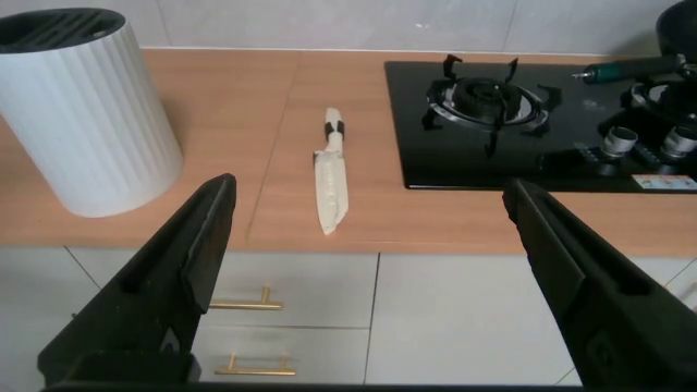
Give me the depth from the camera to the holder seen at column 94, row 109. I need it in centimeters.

About 37.9 cm.

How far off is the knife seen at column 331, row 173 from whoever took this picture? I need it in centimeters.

About 48.8 cm.

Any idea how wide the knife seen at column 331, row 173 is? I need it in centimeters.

About 4.4 cm.

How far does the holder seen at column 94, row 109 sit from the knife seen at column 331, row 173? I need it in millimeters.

About 280 mm.

